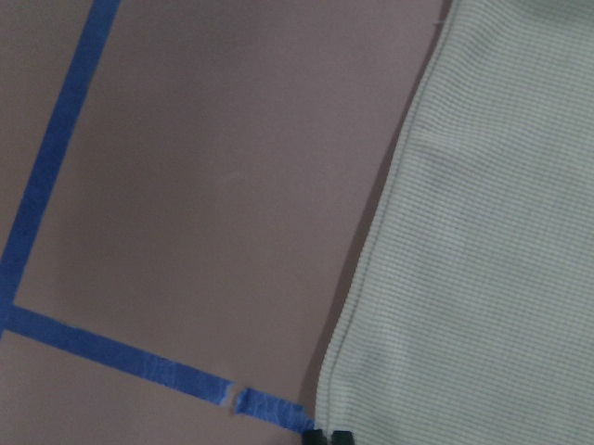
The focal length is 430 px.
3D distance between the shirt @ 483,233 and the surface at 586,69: 74 mm
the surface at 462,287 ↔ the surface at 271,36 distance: 120 mm
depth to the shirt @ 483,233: 164 mm
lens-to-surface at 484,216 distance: 164 mm
